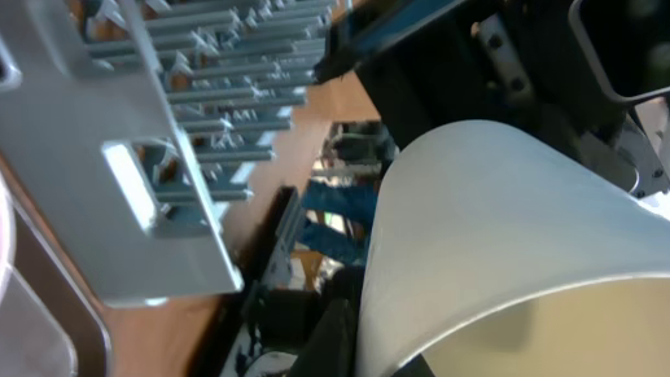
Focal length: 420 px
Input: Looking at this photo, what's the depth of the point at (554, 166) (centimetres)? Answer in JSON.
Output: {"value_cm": 9.8}
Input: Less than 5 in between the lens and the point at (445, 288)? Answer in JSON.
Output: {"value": true}
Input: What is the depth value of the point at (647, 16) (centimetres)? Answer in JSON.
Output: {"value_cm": 12.4}
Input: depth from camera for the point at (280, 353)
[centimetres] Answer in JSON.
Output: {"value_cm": 45.4}
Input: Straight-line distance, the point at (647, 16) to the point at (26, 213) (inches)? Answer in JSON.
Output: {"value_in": 11.6}
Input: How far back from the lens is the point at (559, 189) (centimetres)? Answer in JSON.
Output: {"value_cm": 8.5}
